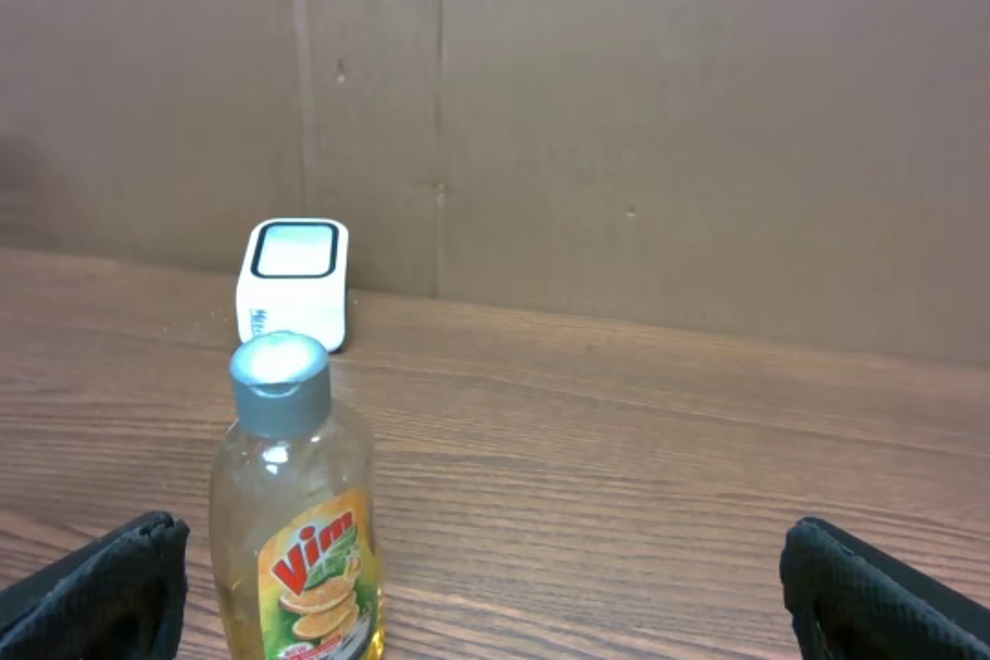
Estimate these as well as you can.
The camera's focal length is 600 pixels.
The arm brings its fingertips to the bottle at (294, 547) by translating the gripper 7.1 cm to the left, 8.3 cm down and 8.3 cm forward.
